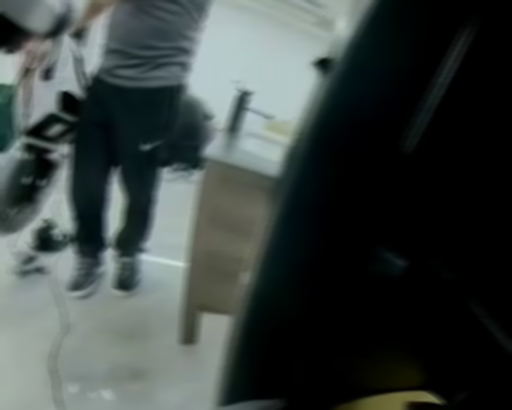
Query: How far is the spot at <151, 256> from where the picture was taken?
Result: 1.47 m
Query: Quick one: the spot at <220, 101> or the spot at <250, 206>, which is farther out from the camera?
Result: the spot at <220, 101>
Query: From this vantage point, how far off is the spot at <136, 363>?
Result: 0.87 m
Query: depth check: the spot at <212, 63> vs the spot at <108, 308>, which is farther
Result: the spot at <212, 63>
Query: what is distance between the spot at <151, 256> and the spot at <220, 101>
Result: 4.06 m
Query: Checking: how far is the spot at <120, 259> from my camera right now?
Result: 1.22 m
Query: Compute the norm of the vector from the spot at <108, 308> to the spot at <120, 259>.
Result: 0.23 m
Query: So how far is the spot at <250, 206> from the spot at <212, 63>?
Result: 4.74 m
